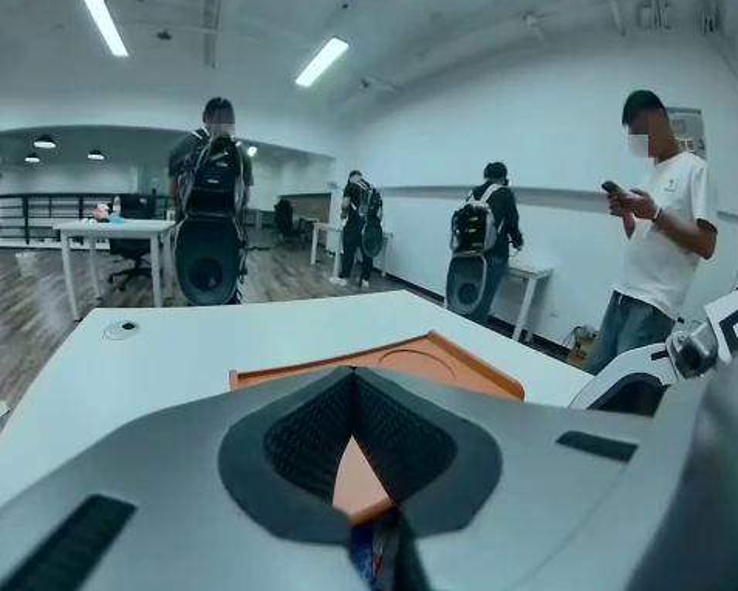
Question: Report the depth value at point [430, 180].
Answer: Approximately 2.71 meters

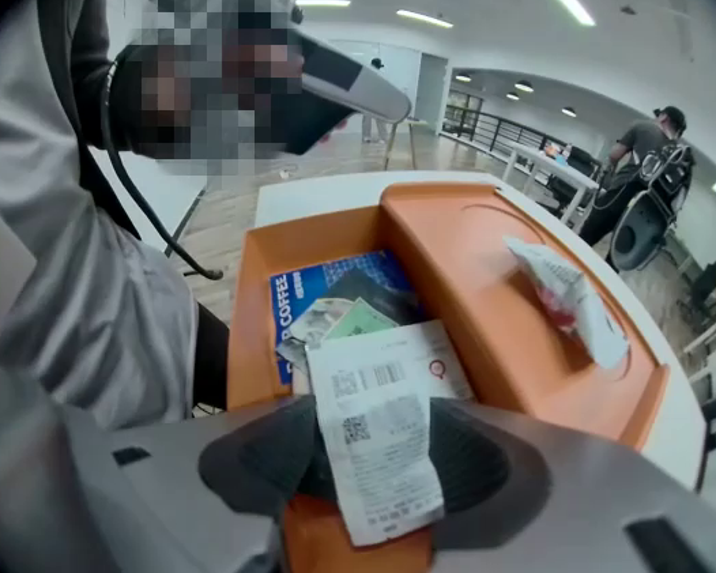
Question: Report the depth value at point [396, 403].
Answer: Approximately 0.10 meters

